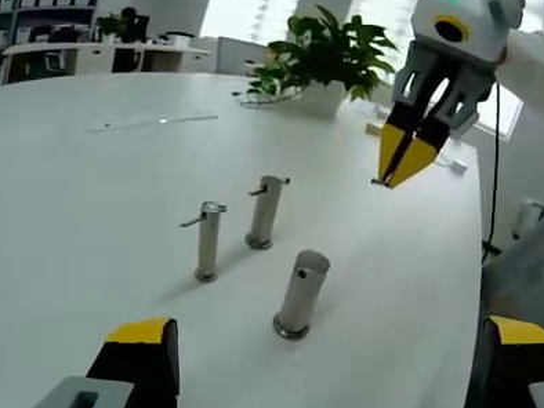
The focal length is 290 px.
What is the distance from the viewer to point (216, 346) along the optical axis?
0.170 m

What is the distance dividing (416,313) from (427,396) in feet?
0.286

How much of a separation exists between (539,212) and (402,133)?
1.996 meters

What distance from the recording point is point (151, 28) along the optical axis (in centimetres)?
432.8

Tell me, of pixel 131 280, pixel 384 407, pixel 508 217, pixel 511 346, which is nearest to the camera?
pixel 511 346

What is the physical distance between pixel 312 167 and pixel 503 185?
2167mm

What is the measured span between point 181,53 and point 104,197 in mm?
3140

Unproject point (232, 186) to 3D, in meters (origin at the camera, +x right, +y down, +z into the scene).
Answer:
(-0.049, -0.021, 0.361)

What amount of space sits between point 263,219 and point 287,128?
45.1 cm

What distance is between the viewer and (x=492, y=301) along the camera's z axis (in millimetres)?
257

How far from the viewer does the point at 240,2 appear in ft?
10.160

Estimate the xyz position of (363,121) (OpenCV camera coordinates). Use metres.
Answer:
(0.340, -0.312, 1.037)

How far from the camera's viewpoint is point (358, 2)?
217.7cm

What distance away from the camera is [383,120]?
124.3cm

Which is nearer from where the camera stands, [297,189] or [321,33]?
[297,189]

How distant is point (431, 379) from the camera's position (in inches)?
6.40

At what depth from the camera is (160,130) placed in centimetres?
48.0

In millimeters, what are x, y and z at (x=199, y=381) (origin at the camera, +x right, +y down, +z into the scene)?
(-47, 102, 146)

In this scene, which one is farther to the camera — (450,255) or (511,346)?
(450,255)

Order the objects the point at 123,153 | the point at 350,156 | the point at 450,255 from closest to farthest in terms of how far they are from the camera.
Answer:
the point at 450,255
the point at 123,153
the point at 350,156

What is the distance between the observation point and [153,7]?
4.087m

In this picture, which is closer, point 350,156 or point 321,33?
point 350,156

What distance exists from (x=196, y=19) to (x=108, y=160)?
4.346 m
